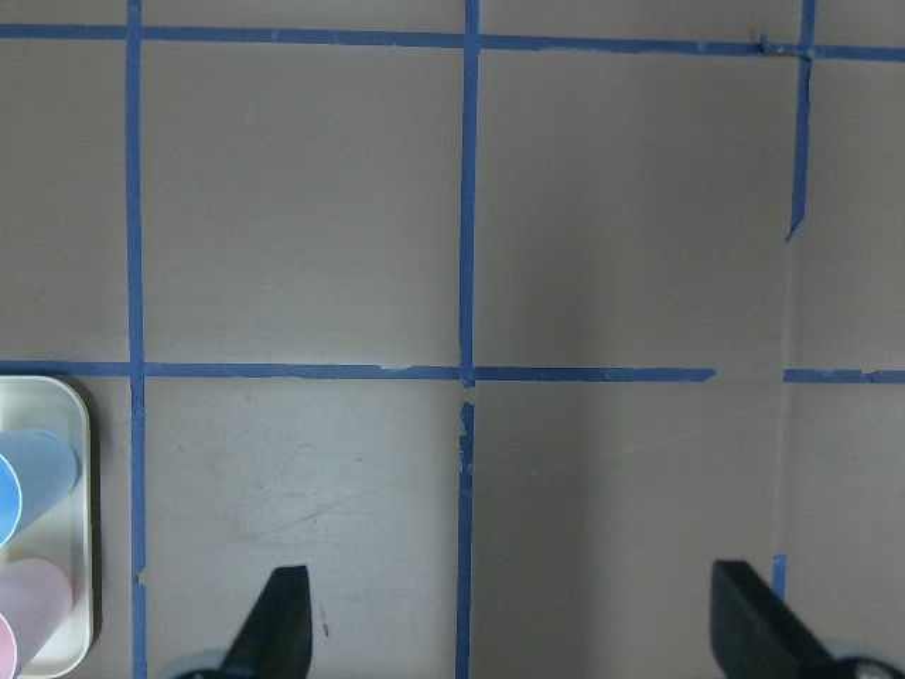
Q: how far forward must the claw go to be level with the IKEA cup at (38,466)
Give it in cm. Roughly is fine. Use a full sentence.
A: The axial distance from the jaws to the IKEA cup at (38,466) is 25cm.
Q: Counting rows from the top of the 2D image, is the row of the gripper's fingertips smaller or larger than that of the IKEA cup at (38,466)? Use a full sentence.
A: The row number is larger for the gripper's fingertips.
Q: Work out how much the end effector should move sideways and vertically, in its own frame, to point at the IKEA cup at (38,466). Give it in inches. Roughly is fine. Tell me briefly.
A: It's 11in left and 2in down.
